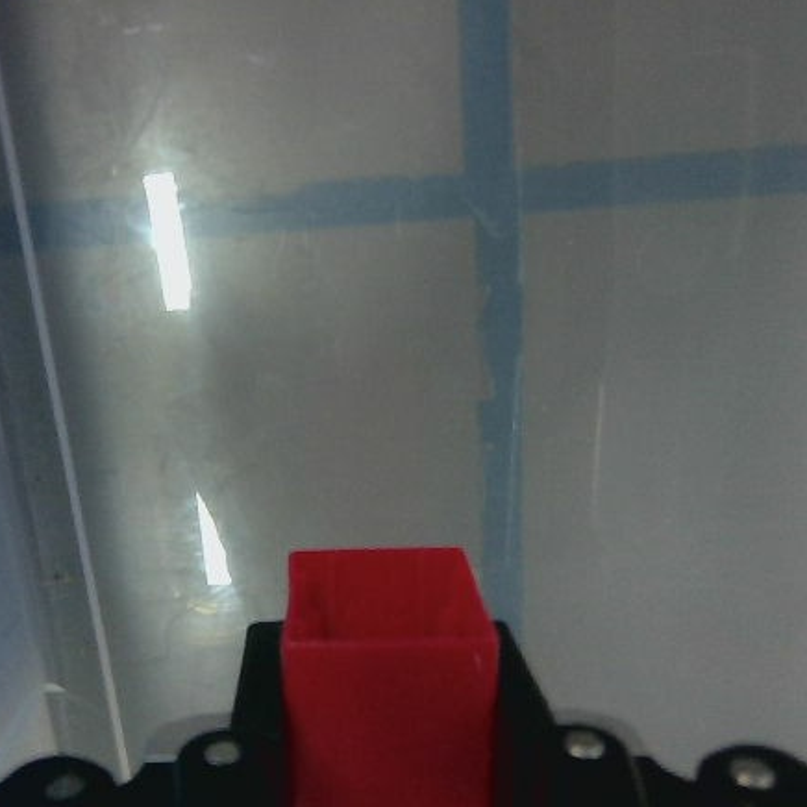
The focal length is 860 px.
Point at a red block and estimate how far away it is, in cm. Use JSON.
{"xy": [430, 663], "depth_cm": 12.2}
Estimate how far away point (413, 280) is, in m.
0.19
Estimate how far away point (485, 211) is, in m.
0.18
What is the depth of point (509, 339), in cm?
19.2
